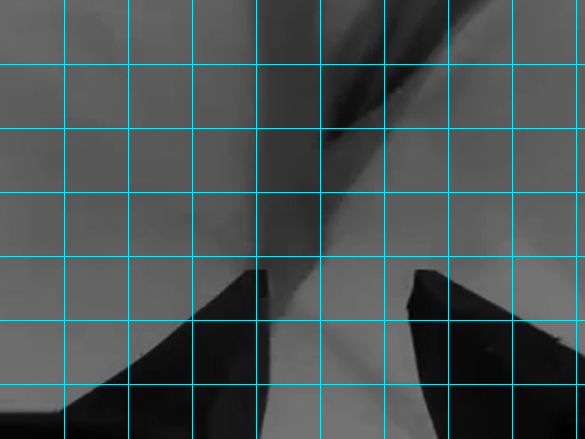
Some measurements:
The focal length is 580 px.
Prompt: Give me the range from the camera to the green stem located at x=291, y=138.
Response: 121 millimetres, roughly.

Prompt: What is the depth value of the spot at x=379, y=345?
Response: About 141 millimetres.

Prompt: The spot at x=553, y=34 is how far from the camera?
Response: 120 millimetres, roughly.

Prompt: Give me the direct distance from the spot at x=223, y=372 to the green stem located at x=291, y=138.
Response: Estimated: 65 millimetres.

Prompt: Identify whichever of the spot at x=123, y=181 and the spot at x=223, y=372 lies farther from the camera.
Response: The spot at x=123, y=181, by depth.

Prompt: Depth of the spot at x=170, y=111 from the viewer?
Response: The spot at x=170, y=111 sits about 117 millimetres away.

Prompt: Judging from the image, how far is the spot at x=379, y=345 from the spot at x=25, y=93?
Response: About 96 millimetres apart.

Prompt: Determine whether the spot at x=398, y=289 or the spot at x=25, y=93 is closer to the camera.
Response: The nearer one is the spot at x=25, y=93.

